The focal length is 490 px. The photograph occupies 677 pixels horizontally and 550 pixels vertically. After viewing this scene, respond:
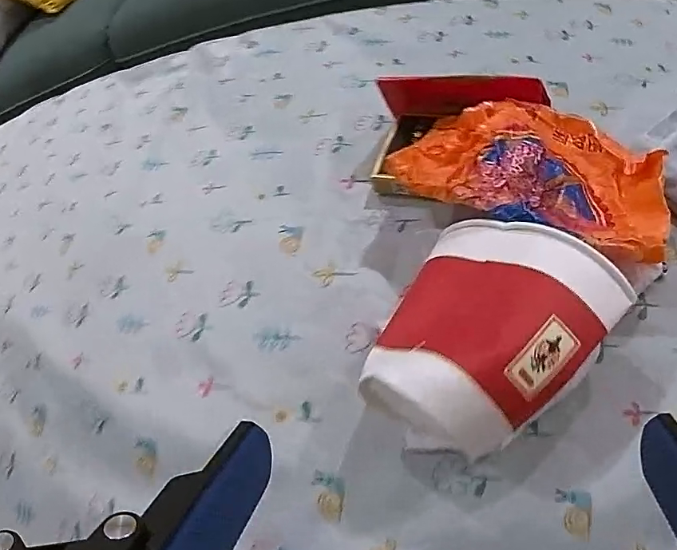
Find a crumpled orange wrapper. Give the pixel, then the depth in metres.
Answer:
[530, 170], 0.200 metres

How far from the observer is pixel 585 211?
0.647ft

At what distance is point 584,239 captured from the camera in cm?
17.7

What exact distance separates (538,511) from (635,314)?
9.8cm

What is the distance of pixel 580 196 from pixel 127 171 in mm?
321

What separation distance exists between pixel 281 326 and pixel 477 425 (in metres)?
0.121

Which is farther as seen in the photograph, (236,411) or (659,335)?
(236,411)

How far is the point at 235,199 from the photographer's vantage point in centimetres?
30.0

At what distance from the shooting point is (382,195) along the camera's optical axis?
0.268 m

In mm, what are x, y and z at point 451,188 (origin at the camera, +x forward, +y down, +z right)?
(204, -37, 48)

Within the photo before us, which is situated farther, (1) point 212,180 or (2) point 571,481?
(1) point 212,180

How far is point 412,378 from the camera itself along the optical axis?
149mm

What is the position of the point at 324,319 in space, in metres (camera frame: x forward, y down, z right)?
(0.235, 0.021, -0.007)

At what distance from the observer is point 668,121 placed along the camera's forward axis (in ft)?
0.741

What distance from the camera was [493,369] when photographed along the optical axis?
146 millimetres

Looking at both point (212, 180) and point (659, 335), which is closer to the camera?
point (659, 335)

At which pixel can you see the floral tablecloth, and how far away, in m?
(91,322), 0.280 m

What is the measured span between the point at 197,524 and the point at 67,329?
0.251 metres

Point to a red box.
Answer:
(458,92)

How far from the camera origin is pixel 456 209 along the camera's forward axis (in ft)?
0.813
